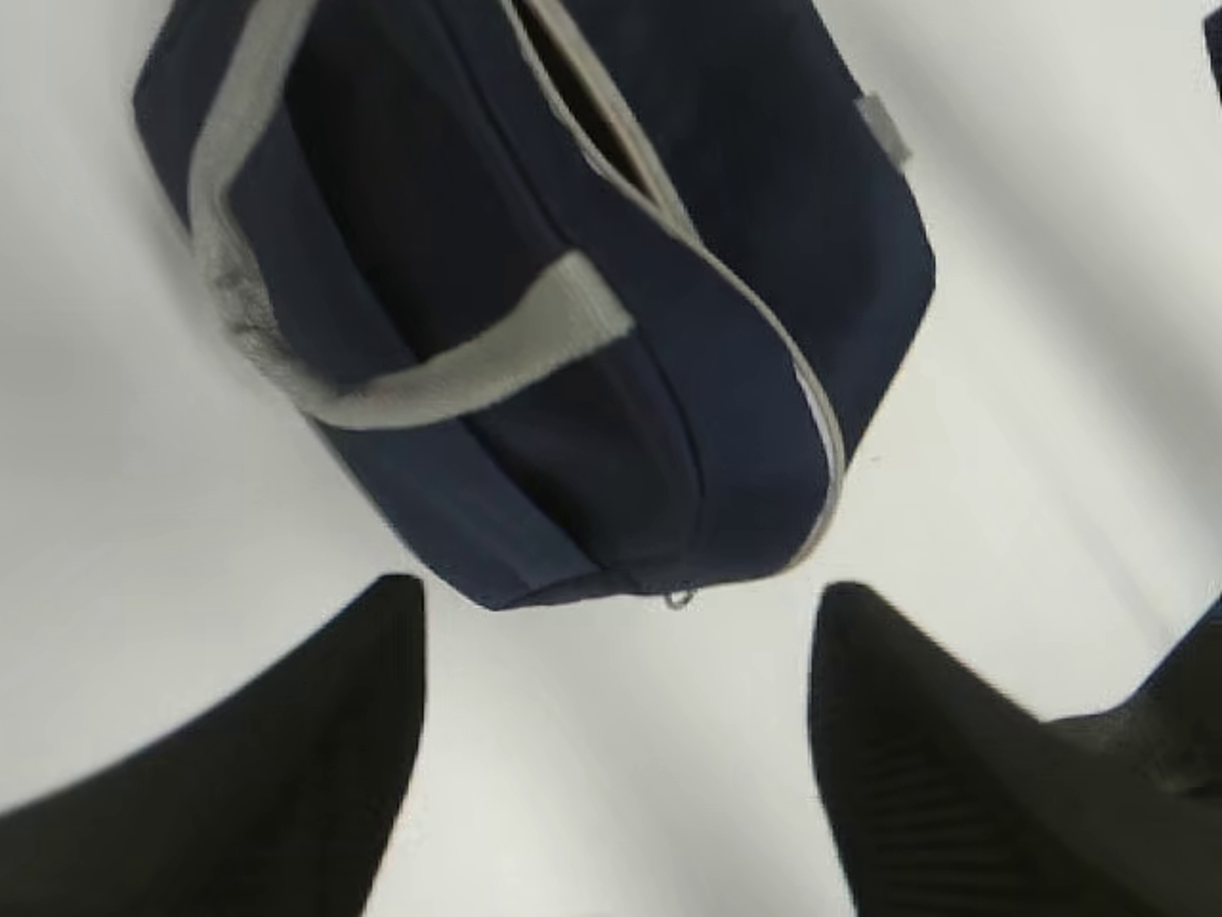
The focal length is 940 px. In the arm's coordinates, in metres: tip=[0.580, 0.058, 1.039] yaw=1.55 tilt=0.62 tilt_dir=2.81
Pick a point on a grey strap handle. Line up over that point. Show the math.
Grey strap handle: pixel (569, 314)
Spot straight below the gripper: (473, 657)
Error right in the image: about 0.003 m
Error up in the image: about 0.077 m
Image right, in the arm's axes = (cos(yaw), sin(yaw)) = (cos(1.55), sin(1.55)) = (0.021, 1.000)
Image up, in the arm's axes = (-sin(yaw), cos(yaw)) = (-1.000, 0.021)
Move = error right * image right + error up * image up = 0.003 * (0.021, 1.000) + 0.077 * (-1.000, 0.021) = (-0.077, 0.005) m
Goal = tip + move = (0.580, 0.058) + (-0.077, 0.005) = (0.503, 0.063) m
Length of the move = sqrt((-0.077)^2 + 0.005^2) = 0.077 m
Lined up already (within 0.02 m)? 0.077 >= 0.02, so no
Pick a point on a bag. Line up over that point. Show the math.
Bag: pixel (545, 199)
Spot straight below the gripper: (473, 657)
Error right in the image: about -0.004 m
Error up in the image: about 0.100 m
Image right, in the arm's axes = (cos(yaw), sin(yaw)) = (cos(1.55), sin(1.55)) = (0.021, 1.000)
Image up, in the arm's axes = (-sin(yaw), cos(yaw)) = (-1.000, 0.021)
Move = error right * image right + error up * image up = -0.004 * (0.021, 1.000) + 0.100 * (-1.000, 0.021) = (-0.100, -0.002) m
Goal = tip + move = (0.580, 0.058) + (-0.100, -0.002) = (0.480, 0.056) m
Length of the move = sqrt((-0.100)^2 + (-0.002)^2) = 0.100 m
Lined up already (within 0.02 m)? 0.100 >= 0.02, so no
